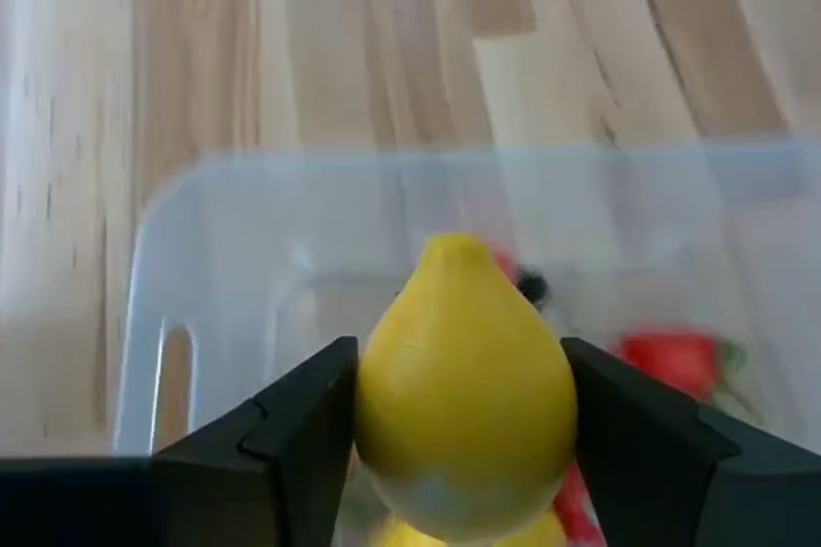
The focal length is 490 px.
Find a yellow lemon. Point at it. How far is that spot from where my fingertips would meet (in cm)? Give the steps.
Where the fingertips would meet: at (469, 364), depth: about 11.0 cm
Yellow lemon: at (464, 379), depth: about 8.0 cm
Ahead = object depth - fingertip depth = 8.0 - 11.0 = -3.0 cm
Right of the fingertips: about -0.3 cm
Down from the fingertips: about -0.3 cm
Total distance = sqrt(ahead^2 + right^2 + down^2) = sqrt((-3.0)^2 + (-0.3)^2 + (-0.3)^2) = 3.0 cm
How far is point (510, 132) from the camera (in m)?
0.212
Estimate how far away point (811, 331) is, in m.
0.190
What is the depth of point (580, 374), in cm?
9.3
